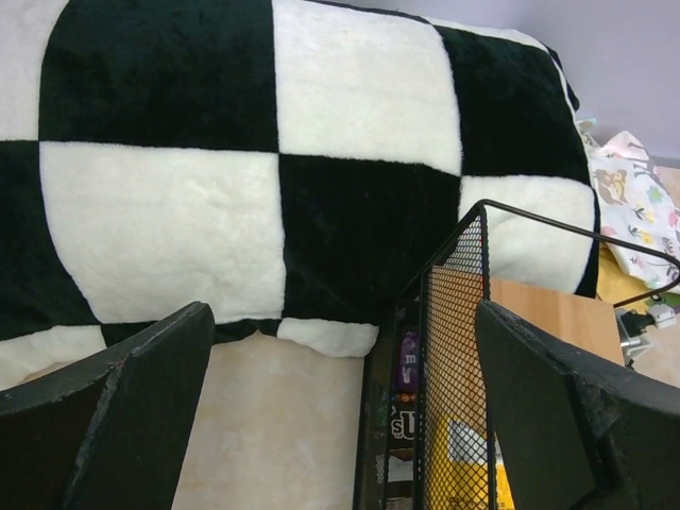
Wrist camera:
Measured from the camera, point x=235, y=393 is 42 centimeters away.
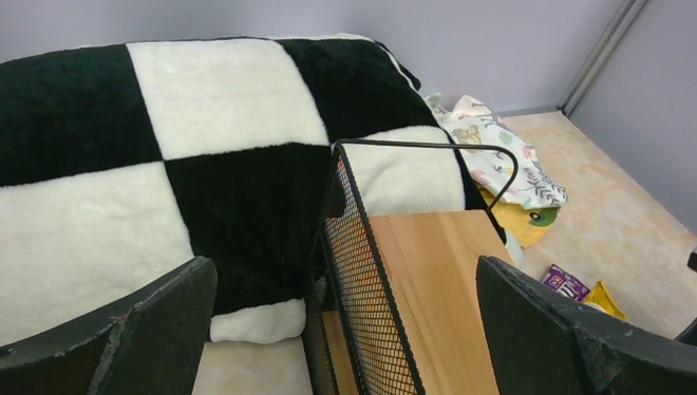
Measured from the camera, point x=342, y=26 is 64 centimeters away.
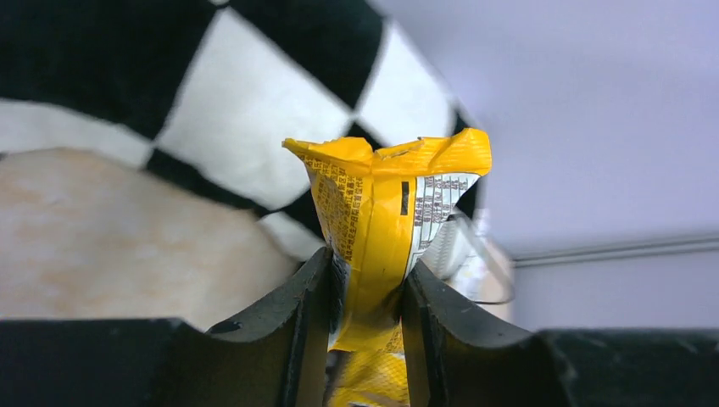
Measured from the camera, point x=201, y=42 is 29 centimeters away.
